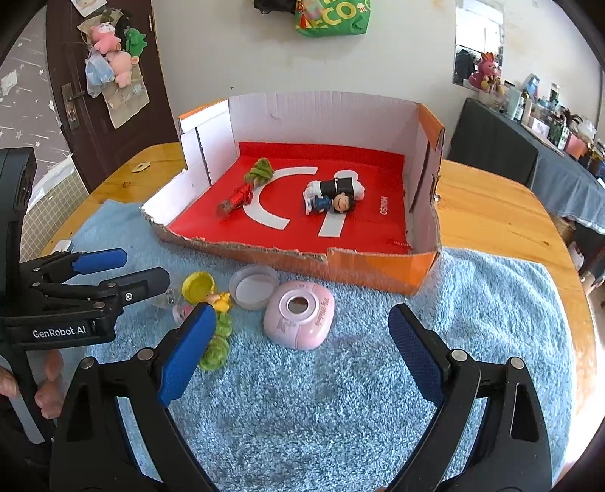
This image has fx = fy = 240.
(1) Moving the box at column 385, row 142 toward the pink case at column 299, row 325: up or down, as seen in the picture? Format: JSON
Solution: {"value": "down"}
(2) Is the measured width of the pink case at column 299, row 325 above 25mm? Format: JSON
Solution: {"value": true}
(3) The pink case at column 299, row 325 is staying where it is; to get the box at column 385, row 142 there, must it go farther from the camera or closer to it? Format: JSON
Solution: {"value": "closer"}
